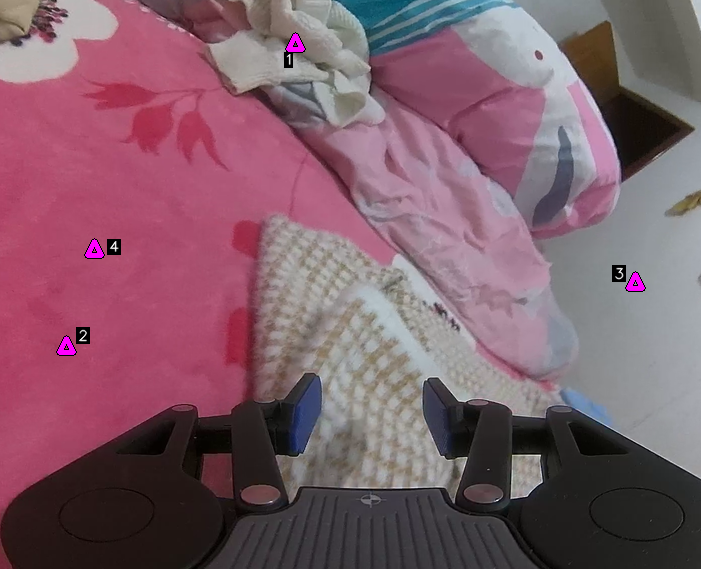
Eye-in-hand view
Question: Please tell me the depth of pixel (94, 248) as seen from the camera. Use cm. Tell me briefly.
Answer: Around 15.4 cm.

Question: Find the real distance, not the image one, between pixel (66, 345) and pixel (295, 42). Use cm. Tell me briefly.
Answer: Straight line: 43.3 cm.

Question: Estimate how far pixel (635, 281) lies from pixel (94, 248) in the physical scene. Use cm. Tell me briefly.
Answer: That's roughly 196.5 cm.

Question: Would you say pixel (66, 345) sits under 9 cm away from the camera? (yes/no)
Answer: No.

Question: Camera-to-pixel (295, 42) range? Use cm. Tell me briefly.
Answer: It's roughly 39.9 cm from the lens.

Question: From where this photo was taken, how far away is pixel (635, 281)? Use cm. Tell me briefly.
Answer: Roughly 143.6 cm.

